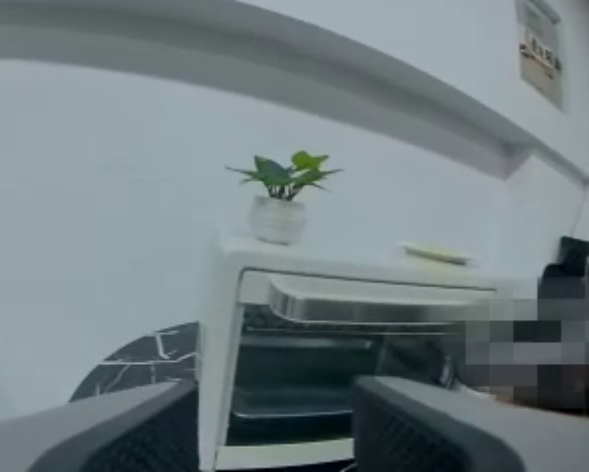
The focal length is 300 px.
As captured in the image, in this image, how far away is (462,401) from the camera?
0.212 ft

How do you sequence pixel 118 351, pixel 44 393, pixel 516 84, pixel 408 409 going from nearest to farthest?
pixel 408 409
pixel 118 351
pixel 44 393
pixel 516 84

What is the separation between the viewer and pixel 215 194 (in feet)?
2.54

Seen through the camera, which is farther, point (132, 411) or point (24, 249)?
point (24, 249)

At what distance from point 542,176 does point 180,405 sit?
5.461ft

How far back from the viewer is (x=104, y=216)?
0.68 meters

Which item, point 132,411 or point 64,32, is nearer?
point 132,411

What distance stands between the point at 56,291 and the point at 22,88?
540 mm

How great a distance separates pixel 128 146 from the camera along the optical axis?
68.0cm

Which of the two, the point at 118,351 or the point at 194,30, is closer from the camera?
the point at 118,351

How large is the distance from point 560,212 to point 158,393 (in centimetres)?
189.4

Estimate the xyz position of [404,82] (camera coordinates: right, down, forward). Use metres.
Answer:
(0.354, -0.486, 0.871)

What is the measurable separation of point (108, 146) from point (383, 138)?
0.81 meters

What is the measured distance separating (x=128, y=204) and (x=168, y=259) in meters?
0.18

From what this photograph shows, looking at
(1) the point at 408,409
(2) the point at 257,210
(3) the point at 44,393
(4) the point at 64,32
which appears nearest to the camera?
(1) the point at 408,409

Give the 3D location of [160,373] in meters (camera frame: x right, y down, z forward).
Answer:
(-0.230, 0.239, 0.465)

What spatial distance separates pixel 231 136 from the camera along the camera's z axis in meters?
0.77

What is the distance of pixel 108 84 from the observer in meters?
0.64

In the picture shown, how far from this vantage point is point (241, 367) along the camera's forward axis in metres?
0.28

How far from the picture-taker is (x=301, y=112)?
83.7cm

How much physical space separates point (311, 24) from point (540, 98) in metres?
1.08

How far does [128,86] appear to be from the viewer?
26.00 inches

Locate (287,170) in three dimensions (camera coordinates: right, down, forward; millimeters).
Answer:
(-7, -64, 289)
